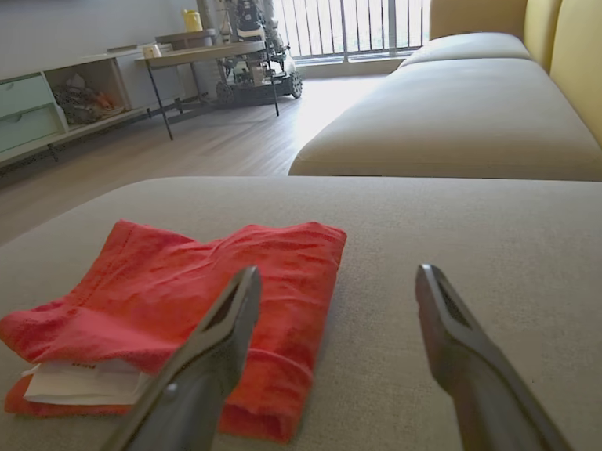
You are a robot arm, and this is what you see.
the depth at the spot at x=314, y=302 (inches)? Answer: Roughly 10 inches from the viewpoint.
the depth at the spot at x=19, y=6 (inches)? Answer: Roughly 86 inches from the viewpoint.
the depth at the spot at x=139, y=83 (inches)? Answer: Roughly 99 inches from the viewpoint.
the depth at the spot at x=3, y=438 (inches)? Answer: Roughly 10 inches from the viewpoint.
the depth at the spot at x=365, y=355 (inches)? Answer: Roughly 10 inches from the viewpoint.
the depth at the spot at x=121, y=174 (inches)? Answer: Roughly 77 inches from the viewpoint.
